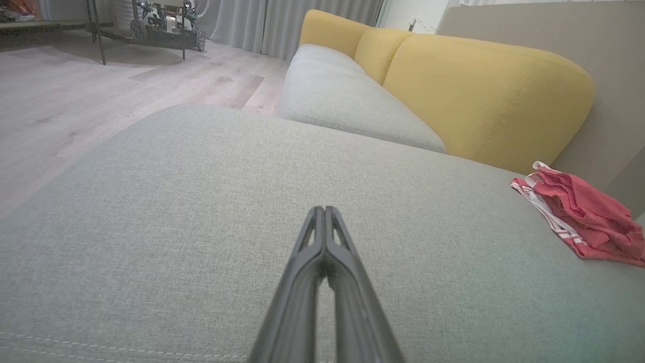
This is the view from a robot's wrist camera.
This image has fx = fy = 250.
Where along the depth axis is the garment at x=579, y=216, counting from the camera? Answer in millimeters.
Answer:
374 mm
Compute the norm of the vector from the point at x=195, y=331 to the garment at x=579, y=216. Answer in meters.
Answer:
0.545 m
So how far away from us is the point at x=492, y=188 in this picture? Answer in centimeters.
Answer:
47.3 cm
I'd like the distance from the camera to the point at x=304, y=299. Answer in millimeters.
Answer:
65 mm
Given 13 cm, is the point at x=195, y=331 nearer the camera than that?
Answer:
no
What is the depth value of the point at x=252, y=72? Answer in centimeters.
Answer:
243.8 cm
